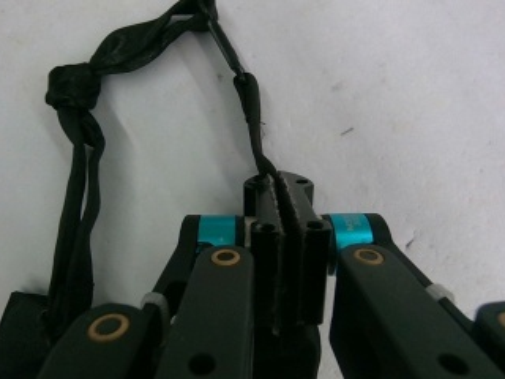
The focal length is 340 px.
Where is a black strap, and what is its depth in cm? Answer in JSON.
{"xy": [134, 43], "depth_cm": 11.2}
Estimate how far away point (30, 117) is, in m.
0.114
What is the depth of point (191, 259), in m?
0.078
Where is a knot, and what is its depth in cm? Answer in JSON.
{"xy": [73, 90], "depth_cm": 11.0}
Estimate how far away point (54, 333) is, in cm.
10.2
